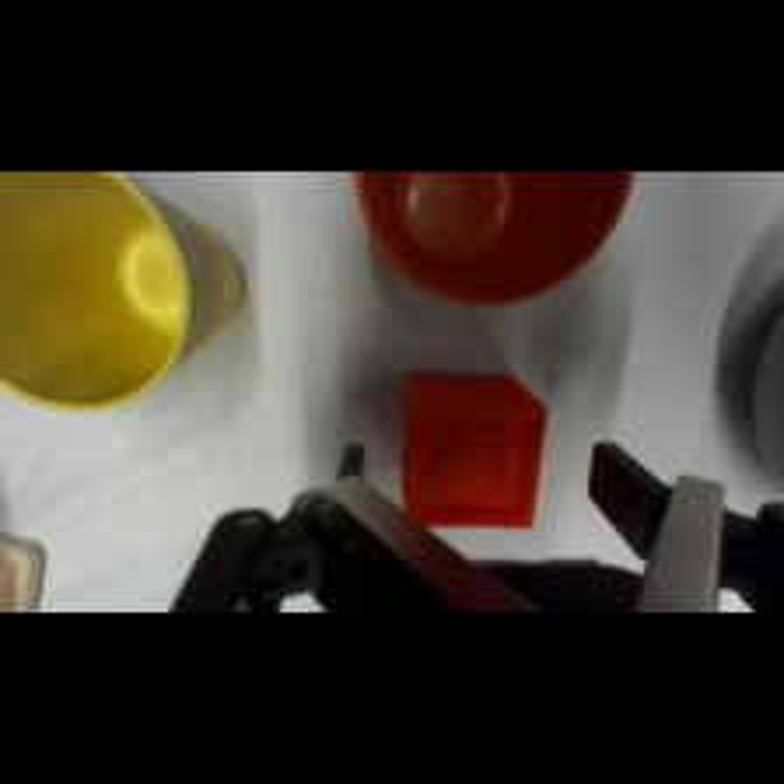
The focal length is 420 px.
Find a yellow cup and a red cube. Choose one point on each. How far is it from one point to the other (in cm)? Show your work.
Yellow cup: pixel (96, 288), depth ≈ 18.6 cm
Red cube: pixel (474, 449), depth ≈ 17.7 cm
Difference in the image plane ≈ 17.9 cm
Depth difference = 18.6 - 17.7 = 0.9 cm
Total distance = √(difference in the image plane² + depth difference²) = √(17.9² + 0.9²) = 17.9 cm
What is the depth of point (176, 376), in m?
0.215
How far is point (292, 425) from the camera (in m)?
0.223
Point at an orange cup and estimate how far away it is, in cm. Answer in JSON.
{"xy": [491, 225], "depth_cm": 19.5}
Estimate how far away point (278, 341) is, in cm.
21.1
